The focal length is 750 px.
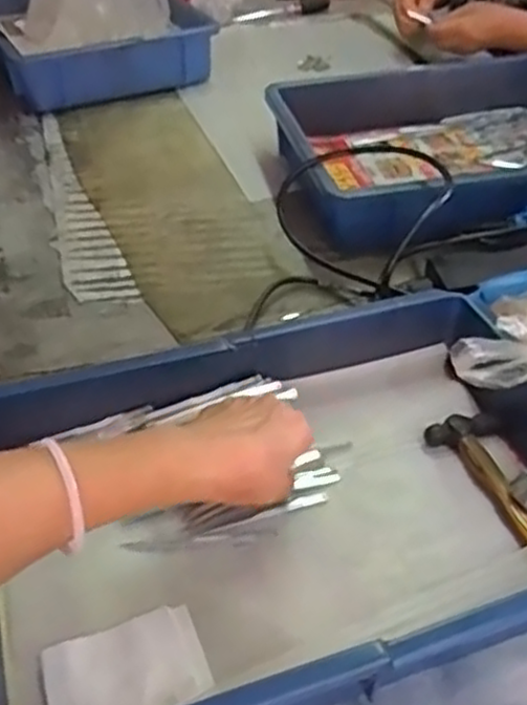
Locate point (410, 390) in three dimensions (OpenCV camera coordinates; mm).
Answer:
(124, 33, 631)

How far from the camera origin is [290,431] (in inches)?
18.82

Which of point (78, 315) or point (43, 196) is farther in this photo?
point (43, 196)

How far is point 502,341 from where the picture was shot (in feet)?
1.830

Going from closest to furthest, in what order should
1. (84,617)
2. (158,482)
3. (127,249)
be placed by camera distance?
(158,482) < (84,617) < (127,249)

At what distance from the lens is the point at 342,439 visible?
0.591 meters

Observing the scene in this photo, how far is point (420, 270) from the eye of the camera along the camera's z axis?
75.8 cm

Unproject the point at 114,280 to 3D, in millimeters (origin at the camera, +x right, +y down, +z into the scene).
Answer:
(-151, -71, 790)

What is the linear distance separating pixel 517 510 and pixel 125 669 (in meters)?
0.293

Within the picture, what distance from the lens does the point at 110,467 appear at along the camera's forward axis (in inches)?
15.72

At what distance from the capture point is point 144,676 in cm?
42.8

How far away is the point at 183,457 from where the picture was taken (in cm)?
41.6

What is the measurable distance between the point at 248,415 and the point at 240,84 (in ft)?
3.036

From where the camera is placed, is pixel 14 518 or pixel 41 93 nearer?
pixel 14 518

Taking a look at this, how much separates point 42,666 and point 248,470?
172 mm

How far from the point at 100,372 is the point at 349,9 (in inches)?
45.21

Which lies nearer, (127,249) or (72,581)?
(72,581)

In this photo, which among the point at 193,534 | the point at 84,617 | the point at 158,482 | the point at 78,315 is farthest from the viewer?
the point at 78,315

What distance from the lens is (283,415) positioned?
0.480m

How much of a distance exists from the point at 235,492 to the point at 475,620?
15.5cm

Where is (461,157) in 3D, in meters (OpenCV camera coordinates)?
(0.253, -0.245, 0.984)

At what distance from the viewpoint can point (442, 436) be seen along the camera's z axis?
579 millimetres

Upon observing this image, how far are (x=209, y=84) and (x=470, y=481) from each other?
2.854ft
